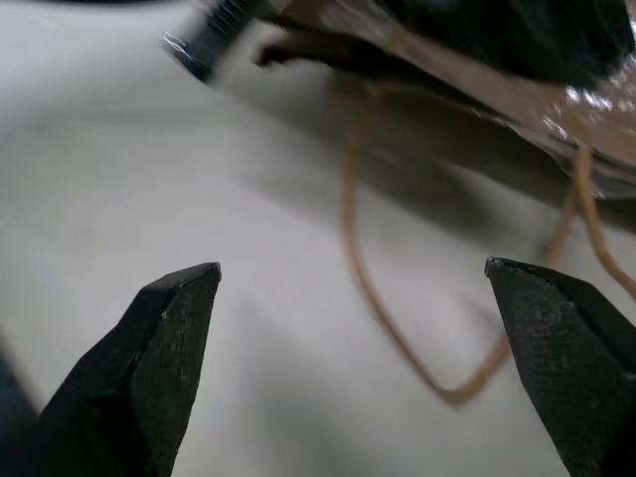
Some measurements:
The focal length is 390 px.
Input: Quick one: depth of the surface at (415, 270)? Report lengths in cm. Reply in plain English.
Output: The camera is separated from the surface at (415, 270) by 14 centimetres.
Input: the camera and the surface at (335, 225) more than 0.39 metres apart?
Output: No.
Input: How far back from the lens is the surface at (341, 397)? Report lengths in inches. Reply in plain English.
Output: The camera is separated from the surface at (341, 397) by 5 inches.
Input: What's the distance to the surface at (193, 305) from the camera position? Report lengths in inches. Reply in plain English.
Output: Along the camera's viewing axis, the surface at (193, 305) is 3 inches out.
